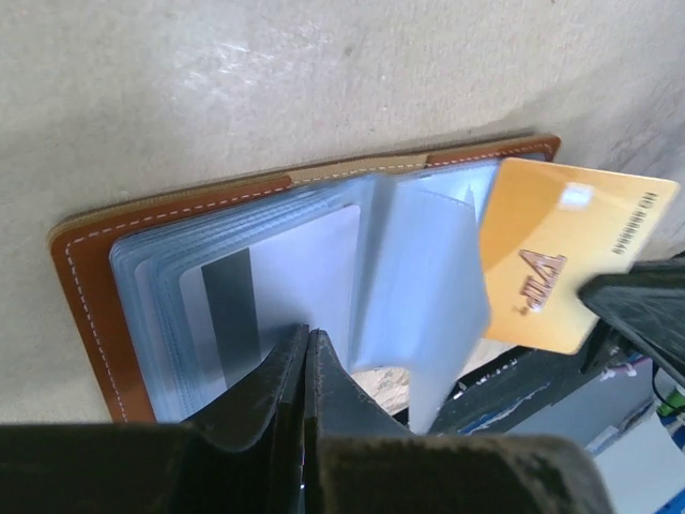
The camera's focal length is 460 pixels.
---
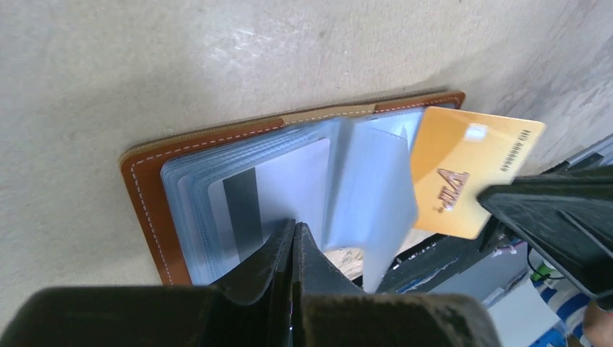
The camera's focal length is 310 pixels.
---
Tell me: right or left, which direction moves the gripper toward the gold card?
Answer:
right
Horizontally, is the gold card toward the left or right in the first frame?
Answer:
right
